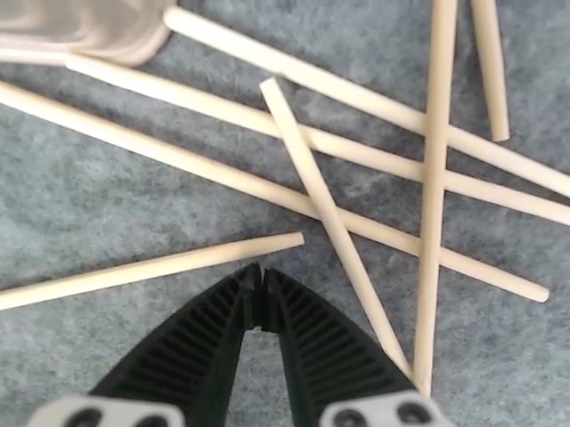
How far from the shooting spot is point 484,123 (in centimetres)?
12.8

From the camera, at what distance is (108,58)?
0.114m

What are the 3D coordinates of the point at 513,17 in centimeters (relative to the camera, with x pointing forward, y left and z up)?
(11.9, -6.9, 5.6)

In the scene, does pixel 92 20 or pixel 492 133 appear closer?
pixel 92 20

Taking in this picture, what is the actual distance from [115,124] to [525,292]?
0.146 meters

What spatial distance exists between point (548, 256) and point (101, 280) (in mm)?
151

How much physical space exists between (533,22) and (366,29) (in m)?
0.050

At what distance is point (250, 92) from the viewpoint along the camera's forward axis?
4.72 inches

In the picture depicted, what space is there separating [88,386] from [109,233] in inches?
2.29

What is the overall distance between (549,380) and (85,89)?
0.639 ft

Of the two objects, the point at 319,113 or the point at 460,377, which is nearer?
the point at 319,113

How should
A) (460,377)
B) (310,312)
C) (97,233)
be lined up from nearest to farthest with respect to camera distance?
1. (310,312)
2. (97,233)
3. (460,377)

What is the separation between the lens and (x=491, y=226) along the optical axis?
0.138 m

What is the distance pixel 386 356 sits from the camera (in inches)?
3.49

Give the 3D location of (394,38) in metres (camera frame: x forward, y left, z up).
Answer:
(0.119, -0.033, 0.050)

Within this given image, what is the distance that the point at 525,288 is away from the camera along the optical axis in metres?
0.142

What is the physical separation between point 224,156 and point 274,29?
0.128 ft

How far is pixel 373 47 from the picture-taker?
119 mm

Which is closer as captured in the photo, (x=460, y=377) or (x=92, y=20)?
(x=92, y=20)

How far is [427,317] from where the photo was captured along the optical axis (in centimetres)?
14.1

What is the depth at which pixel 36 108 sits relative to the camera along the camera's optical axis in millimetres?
115

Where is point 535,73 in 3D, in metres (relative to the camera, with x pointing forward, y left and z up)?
(0.125, -0.079, 0.042)

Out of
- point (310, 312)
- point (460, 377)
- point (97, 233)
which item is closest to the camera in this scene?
point (310, 312)
